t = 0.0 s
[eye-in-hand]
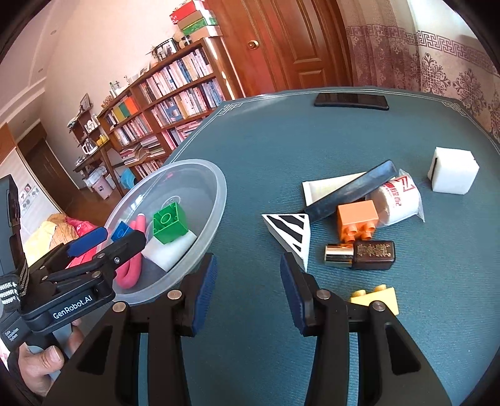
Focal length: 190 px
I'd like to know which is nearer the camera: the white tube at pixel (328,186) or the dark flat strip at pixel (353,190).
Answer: the dark flat strip
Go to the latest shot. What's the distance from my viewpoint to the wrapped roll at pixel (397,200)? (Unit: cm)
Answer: 12.0 centimetres
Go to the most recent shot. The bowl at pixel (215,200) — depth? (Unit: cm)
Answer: 19.4 centimetres
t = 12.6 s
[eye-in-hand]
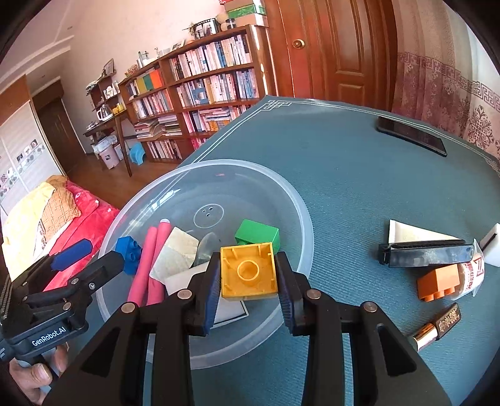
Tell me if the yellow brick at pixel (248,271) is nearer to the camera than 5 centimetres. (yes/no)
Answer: no
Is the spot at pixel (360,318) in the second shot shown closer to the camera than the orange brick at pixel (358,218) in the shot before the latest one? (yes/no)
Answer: yes
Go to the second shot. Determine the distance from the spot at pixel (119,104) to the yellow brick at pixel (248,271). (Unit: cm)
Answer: 271.9 centimetres
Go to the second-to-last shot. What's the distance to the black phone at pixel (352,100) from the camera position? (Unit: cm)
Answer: 30.6 centimetres
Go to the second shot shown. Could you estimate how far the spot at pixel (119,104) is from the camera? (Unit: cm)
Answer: 179.0 centimetres
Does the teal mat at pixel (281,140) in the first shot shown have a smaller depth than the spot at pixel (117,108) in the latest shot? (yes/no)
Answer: yes
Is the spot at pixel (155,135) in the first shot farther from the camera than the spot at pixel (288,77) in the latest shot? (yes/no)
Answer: yes
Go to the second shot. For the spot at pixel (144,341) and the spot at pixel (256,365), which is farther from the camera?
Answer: the spot at pixel (256,365)
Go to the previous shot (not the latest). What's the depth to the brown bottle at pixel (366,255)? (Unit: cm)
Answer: 12.0 centimetres
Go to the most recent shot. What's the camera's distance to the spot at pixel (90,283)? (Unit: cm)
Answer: 9.1 centimetres
